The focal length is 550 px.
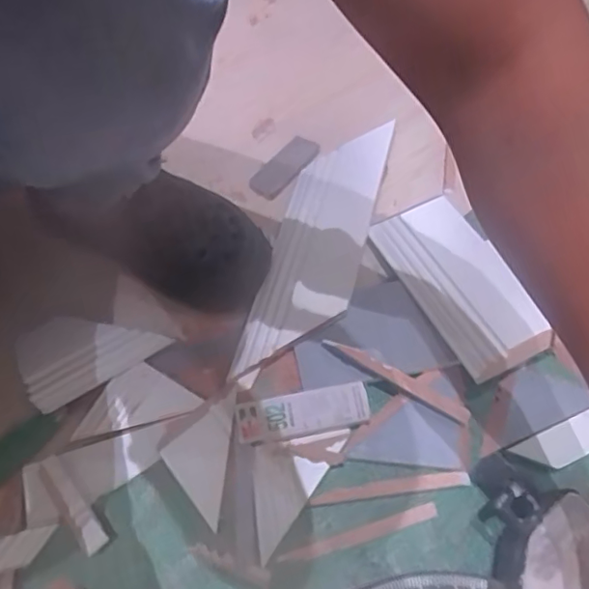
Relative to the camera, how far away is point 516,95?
0.254 m

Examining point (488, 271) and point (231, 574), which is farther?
point (488, 271)

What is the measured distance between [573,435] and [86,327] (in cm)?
48.6

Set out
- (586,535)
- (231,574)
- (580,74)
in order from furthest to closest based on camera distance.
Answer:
(231,574)
(586,535)
(580,74)

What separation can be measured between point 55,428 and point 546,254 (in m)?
0.461

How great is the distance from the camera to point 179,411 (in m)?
0.528

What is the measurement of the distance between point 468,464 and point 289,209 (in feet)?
1.097

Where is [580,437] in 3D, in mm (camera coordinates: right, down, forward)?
(264, 132, 505)

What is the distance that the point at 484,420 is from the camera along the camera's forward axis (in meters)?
0.527

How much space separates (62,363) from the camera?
54.7 cm

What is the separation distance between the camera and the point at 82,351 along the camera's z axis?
55.0 centimetres

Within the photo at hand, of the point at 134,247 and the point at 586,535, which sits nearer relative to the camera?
the point at 586,535

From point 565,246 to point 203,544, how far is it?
1.272 ft

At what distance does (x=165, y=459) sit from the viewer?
0.495 metres

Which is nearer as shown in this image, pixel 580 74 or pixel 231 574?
pixel 580 74

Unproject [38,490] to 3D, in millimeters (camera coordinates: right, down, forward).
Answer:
(-234, 180, 500)

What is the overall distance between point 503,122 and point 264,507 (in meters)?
0.379

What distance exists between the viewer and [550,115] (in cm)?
25.0

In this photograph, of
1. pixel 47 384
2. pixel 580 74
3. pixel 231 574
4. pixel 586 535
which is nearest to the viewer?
pixel 580 74

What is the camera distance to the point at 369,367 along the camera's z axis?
0.525m

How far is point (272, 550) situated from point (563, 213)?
368 millimetres

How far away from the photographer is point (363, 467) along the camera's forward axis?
0.508 m

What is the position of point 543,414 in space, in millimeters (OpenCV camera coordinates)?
(236, 114, 518)
